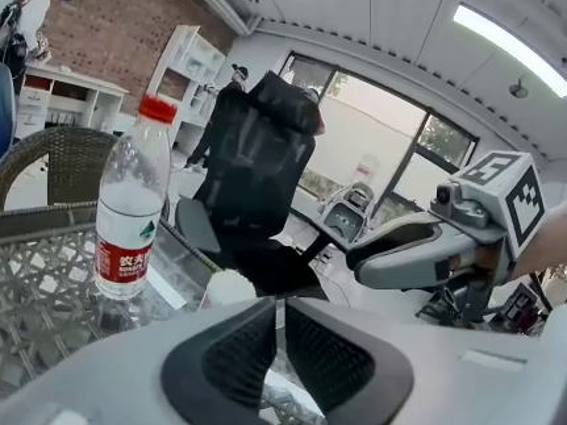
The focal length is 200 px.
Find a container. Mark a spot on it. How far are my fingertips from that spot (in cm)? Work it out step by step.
Where the fingertips would meet: pixel (296, 293), depth ≈ 11.0 cm
Container: pixel (229, 288), depth ≈ 20.6 cm
Forward = object depth - fingertip depth = 20.6 - 11.0 = 9.6 cm
Right of the fingertips ≈ -6.7 cm
Down from the fingertips ≈ 4.3 cm
Total distance = √(forward² + right² + down²) = √(9.6² + (-6.7)² + 4.3²) = 12.5 cm
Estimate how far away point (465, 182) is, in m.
0.153
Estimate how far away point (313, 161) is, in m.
3.323
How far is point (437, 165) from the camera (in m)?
2.622
